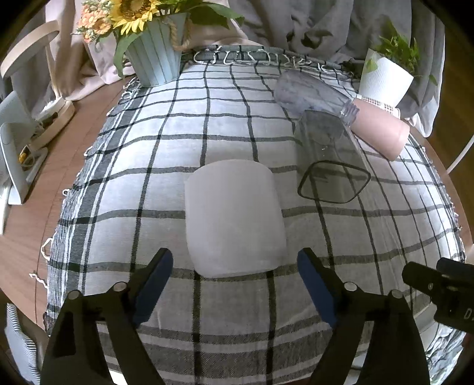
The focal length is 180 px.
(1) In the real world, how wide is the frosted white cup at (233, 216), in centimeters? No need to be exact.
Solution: Approx. 6cm
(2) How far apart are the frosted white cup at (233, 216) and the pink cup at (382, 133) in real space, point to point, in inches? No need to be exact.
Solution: Approx. 11in
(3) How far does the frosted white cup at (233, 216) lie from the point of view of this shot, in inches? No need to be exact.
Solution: Approx. 4in
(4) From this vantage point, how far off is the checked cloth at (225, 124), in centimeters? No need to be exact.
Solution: Approx. 23cm
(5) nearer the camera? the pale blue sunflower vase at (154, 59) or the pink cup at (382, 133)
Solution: The pink cup
